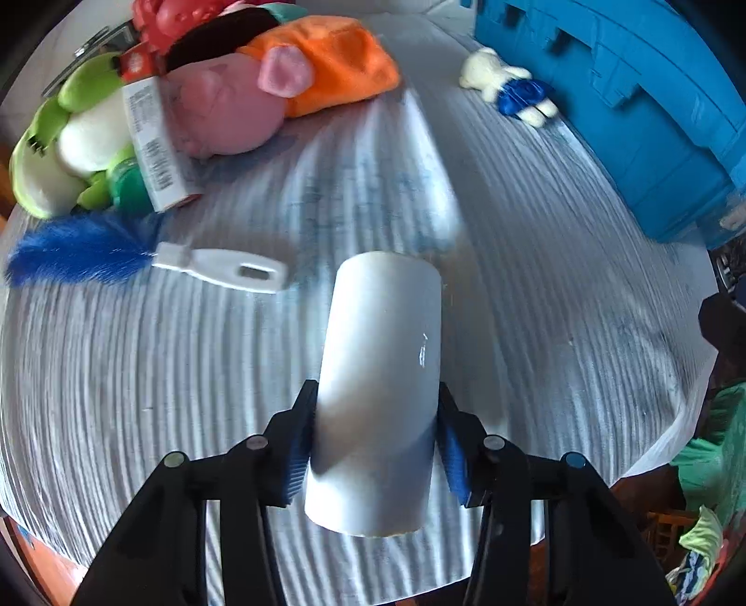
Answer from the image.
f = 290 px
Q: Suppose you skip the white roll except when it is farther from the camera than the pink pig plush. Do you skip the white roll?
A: yes
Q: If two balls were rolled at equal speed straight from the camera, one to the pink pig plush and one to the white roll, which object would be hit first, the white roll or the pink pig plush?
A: the white roll
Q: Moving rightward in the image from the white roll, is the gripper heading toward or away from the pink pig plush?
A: away from
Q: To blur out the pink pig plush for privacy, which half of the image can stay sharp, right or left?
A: right
